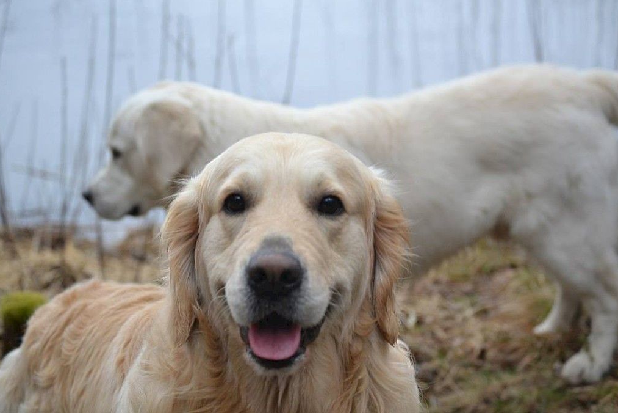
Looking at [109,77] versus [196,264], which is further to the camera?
[109,77]

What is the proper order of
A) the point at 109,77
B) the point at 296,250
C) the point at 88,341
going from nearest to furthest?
the point at 296,250 → the point at 88,341 → the point at 109,77

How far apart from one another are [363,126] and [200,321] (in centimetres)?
236

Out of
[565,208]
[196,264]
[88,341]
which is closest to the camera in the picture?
[196,264]

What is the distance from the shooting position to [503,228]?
451cm

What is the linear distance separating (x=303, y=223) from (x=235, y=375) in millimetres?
579

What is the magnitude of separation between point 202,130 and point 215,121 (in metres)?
0.10

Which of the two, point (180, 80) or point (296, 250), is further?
point (180, 80)

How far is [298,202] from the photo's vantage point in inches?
86.9

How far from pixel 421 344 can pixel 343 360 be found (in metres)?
2.60

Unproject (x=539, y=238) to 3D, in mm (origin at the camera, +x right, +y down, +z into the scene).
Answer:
(1407, 195, 4337)

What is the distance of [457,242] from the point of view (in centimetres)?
451

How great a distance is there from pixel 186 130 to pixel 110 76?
3.99 feet

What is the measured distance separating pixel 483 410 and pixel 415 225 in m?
1.16

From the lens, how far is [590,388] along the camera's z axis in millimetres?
4053

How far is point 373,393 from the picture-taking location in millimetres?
2360

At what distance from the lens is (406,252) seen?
101 inches

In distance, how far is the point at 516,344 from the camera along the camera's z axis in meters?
4.71

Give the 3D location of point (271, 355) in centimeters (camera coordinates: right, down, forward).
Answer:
(-11, 43, 208)

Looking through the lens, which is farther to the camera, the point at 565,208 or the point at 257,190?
the point at 565,208

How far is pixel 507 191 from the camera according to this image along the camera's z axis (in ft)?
14.3

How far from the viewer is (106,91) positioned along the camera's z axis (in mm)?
5721

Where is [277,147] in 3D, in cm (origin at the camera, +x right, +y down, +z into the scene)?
(-10, -19, 230)
